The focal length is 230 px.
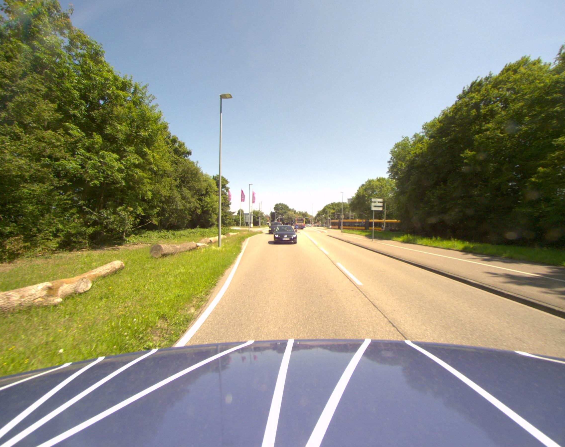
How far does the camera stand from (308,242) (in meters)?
19.9

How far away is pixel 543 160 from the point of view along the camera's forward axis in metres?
16.6

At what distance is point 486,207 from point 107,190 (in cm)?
2740

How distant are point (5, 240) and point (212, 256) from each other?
23.2 ft

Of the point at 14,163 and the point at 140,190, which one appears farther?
the point at 140,190

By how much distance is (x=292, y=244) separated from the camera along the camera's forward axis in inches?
728

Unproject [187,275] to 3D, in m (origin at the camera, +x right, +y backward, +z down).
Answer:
(-2.74, -6.69, 1.50)

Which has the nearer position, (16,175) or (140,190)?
(16,175)

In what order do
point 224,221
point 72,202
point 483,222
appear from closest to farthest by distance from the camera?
point 72,202, point 483,222, point 224,221

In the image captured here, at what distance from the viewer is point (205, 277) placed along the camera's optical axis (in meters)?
6.49

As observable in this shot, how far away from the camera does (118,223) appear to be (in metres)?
12.0

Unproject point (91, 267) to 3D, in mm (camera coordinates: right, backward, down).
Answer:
(-6426, -7904, 1467)

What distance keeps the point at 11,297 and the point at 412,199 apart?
33.5 meters

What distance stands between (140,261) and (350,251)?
1173 centimetres

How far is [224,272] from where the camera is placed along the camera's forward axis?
7.66 meters

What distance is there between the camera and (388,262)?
35.9ft

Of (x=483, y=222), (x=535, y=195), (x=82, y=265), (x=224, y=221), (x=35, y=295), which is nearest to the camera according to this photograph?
(x=35, y=295)

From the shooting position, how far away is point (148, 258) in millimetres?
10034

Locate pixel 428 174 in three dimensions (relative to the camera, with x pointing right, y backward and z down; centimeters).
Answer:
(1975, -2988, -654)

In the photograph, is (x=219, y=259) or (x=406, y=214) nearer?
(x=219, y=259)

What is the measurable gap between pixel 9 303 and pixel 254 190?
70444 millimetres

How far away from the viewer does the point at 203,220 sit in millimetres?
27608

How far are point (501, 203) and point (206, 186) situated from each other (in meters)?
26.9
